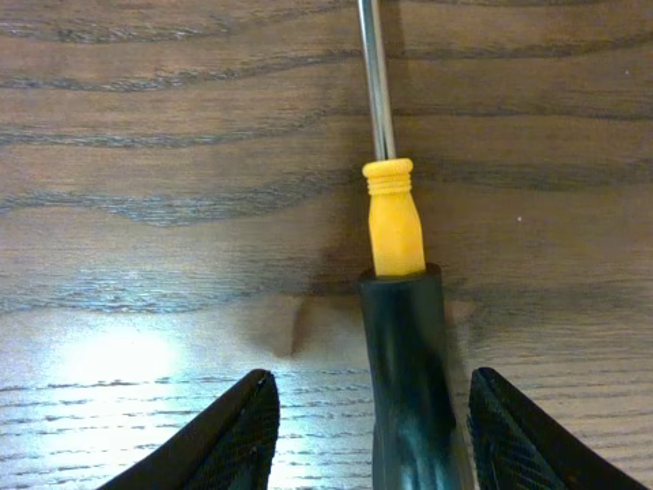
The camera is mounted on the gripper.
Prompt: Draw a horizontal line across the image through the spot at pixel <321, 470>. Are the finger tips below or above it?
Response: above

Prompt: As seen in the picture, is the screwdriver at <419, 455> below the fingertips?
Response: yes

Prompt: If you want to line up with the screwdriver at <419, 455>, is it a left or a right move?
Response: right

